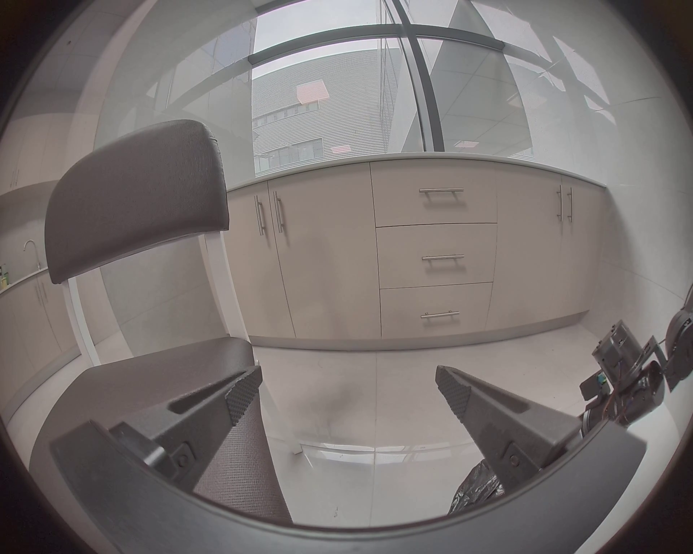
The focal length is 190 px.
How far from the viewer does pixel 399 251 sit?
62.9 cm

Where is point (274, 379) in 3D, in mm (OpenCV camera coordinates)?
(-305, 427, 708)

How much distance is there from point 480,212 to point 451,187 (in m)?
0.139

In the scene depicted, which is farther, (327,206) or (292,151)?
(292,151)

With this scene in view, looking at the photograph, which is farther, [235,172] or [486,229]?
[235,172]

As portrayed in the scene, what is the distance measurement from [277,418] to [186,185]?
0.472 meters

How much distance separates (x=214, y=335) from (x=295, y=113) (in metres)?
1.545

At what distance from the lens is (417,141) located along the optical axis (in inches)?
40.58

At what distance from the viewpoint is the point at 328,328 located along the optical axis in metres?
0.766

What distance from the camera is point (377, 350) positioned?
32.98 inches

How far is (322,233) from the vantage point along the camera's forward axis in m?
0.647

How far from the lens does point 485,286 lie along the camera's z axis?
24.35 inches

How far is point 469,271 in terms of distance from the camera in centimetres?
61.3

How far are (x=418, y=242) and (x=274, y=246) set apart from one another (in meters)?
0.527

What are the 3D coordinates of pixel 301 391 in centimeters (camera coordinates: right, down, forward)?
(-17.2, 43.3, 64.5)

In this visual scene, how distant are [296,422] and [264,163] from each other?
1.568 m

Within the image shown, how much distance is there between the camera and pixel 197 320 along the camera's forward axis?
0.703 m

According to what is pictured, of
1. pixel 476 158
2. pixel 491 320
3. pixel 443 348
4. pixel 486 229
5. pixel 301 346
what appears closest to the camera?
pixel 476 158

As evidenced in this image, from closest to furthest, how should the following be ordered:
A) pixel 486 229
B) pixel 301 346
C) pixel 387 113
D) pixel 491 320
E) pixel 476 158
pixel 476 158
pixel 486 229
pixel 491 320
pixel 301 346
pixel 387 113

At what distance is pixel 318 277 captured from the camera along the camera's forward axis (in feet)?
2.300

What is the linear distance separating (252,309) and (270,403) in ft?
1.825

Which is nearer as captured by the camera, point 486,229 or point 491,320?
point 486,229

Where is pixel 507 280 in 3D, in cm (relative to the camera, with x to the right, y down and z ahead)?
(63.4, 0.6, 59.6)
